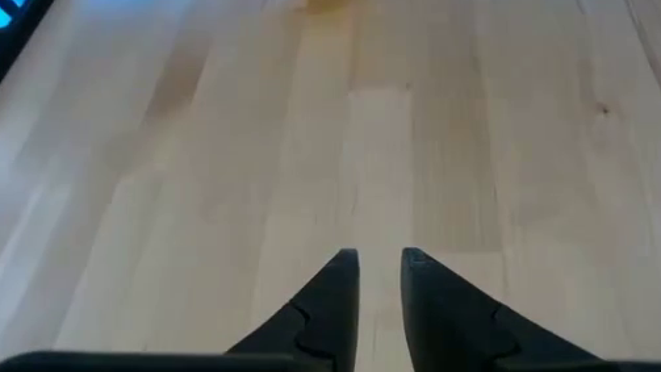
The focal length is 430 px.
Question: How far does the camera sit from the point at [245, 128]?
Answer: I'd say 33.2 centimetres.

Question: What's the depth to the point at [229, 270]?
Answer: Close to 26.7 centimetres.

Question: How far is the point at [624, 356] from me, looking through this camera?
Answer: I'd estimate 18.5 centimetres.

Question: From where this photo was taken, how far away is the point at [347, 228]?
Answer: Close to 25.8 centimetres.

